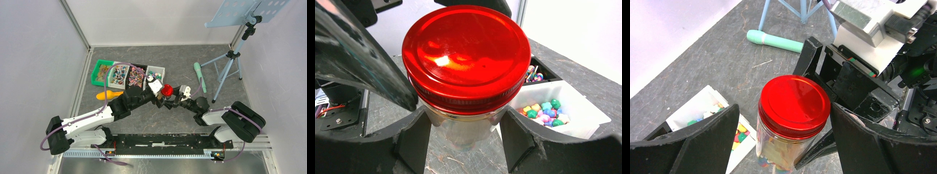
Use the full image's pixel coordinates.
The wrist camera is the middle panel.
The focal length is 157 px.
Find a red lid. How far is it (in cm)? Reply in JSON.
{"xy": [467, 54], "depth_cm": 7.0}
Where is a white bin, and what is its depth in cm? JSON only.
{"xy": [590, 120], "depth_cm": 26.6}
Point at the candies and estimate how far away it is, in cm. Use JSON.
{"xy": [543, 110], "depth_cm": 35.8}
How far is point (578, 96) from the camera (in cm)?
31.6
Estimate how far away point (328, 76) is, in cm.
7.9
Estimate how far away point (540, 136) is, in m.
0.068
